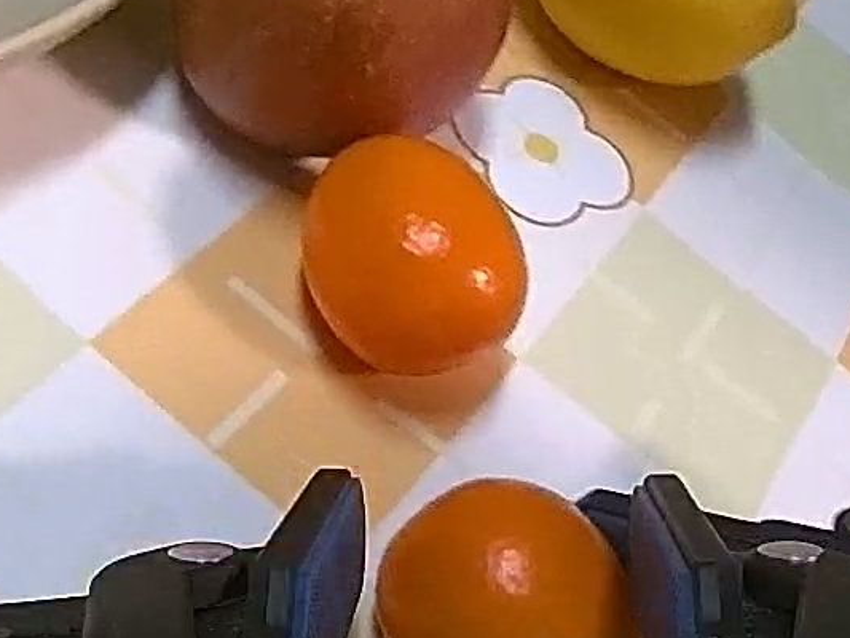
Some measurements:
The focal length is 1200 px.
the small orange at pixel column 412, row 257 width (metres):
0.034
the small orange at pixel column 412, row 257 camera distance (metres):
0.186
